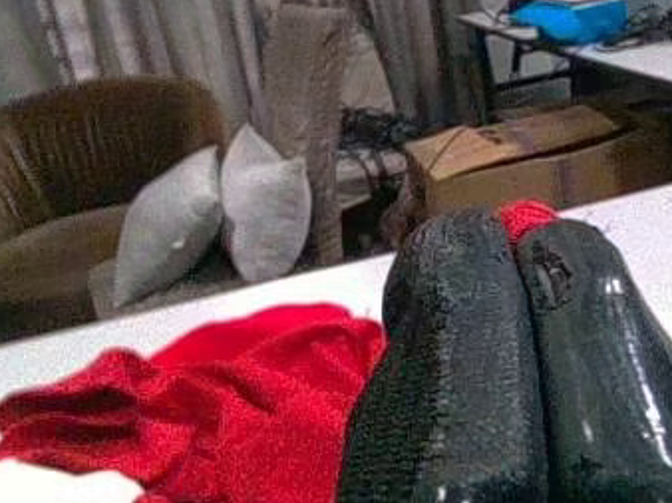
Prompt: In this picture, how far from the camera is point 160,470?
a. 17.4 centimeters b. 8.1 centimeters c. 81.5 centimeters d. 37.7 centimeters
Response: d

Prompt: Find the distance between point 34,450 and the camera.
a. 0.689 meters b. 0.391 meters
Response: b

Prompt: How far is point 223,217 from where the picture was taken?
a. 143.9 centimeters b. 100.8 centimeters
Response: a

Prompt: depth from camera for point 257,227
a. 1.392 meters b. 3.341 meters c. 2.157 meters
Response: a

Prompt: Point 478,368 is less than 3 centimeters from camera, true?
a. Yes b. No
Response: b

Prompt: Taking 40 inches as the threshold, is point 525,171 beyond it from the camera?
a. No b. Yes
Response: b

